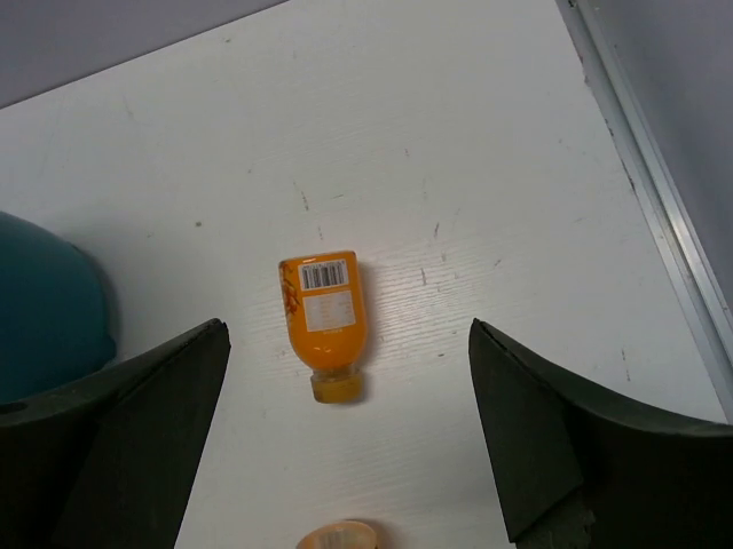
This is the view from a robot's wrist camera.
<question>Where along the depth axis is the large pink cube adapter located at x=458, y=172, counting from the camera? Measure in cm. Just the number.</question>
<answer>Can't see any large pink cube adapter</answer>
